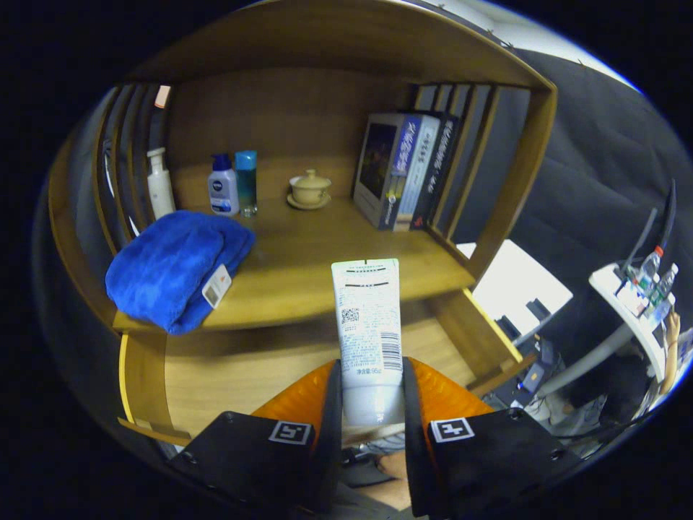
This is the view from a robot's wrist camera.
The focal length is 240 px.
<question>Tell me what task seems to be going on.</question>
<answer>Moving a white tube with a gripper.</answer>
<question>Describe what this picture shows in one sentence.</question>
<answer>A gripper holds a white tube in front of a wooden shelf with a blue towel, bottles, a lidded cup and books on it, above an open drawer.</answer>
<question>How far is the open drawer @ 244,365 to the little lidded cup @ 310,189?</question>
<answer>15 inches.</answer>
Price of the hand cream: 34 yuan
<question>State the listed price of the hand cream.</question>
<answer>The hand cream is listed at 34 yuan.</answer>
